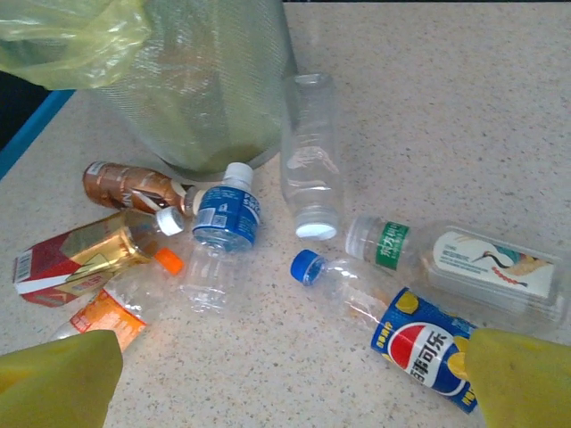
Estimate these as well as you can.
Q: If you had to nudge the crushed orange-labelled bottle @ [165, 256] into the gripper's reach, which direction, left or right, in the camera frame would you nudge it?
A: Right
Q: If this image were displayed mirrored, would the crushed orange-labelled bottle @ [165, 256] show up on the left or right half?
A: Right
Q: If you set aside whichever of the brown-labelled bottle @ [118, 186] and the blue-labelled bottle @ [419, 338] is farther from the camera, is the brown-labelled bottle @ [118, 186] what remains?
A: No
Q: Which way should I push the brown-labelled bottle @ [118, 186] to get it farther from the blue-labelled bottle @ [419, 338]: left or right, from the camera's view?
A: Left
Q: If you stood beside the camera facing the same way as the lens, which side is the blue-labelled bottle @ [419, 338] on, left or right?
A: Right
Q: If the gripper pushed the brown-labelled bottle @ [118, 186] sideways away from itself, which way would the brown-labelled bottle @ [118, 186] slide, right or left, from the camera's view?
A: Left
